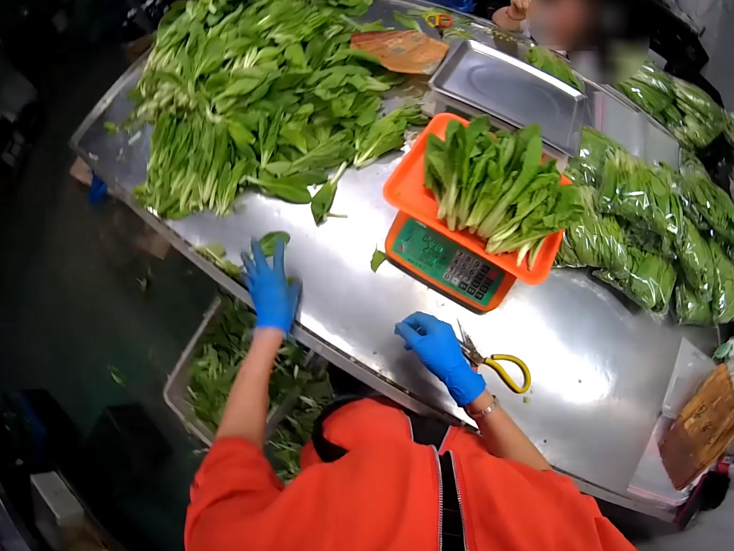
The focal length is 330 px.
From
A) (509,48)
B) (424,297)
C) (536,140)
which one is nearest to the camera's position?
(536,140)

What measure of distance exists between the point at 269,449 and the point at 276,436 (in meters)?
0.12

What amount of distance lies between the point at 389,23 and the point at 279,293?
897mm

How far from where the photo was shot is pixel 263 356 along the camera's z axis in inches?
18.17

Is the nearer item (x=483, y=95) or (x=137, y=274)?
(x=483, y=95)

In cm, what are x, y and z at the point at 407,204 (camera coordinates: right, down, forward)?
(6.4, -11.3, 51.0)

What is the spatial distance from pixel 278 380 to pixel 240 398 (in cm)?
67.2

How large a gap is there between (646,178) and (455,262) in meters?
0.46

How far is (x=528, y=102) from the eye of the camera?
59.7 centimetres

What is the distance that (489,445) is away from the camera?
1.275ft

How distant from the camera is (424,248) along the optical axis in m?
0.56

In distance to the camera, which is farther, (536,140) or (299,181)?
(299,181)

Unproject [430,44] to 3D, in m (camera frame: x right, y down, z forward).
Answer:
(0.177, -0.668, 0.764)

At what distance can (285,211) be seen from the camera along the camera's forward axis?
649 mm

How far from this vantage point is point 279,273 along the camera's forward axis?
544mm

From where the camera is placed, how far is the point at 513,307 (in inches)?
22.47

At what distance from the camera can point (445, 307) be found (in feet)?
1.91

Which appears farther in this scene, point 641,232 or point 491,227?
point 641,232

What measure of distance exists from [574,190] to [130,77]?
1.54m

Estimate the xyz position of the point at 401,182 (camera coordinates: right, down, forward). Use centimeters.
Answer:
(5.6, -15.2, 52.1)

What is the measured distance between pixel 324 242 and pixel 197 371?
2.852 feet

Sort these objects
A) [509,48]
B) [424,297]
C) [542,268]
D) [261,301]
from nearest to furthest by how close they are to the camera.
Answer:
[542,268] < [261,301] < [424,297] < [509,48]

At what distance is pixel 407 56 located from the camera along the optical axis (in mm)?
732
